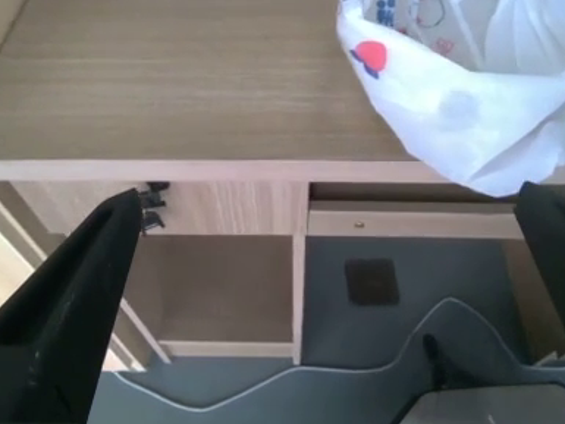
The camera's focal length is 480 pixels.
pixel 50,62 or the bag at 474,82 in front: bag at 474,82
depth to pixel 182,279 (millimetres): 991
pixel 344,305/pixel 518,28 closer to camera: pixel 518,28
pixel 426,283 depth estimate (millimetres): 1116
